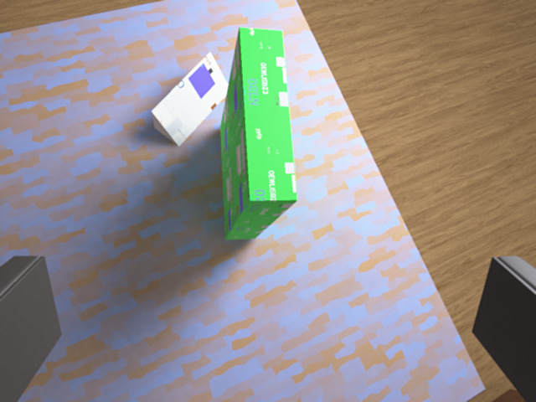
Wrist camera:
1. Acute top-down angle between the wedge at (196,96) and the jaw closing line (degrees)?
Approx. 54°
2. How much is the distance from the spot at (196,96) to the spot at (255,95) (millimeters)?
Approx. 241 millimeters
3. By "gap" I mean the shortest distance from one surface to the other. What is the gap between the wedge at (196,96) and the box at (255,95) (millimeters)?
Approx. 27 millimeters
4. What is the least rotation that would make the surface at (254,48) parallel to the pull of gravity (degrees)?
Approx. 90°
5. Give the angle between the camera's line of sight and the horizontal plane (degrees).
Approx. 72°
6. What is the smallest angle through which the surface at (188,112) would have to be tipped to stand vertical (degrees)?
Approx. 41°
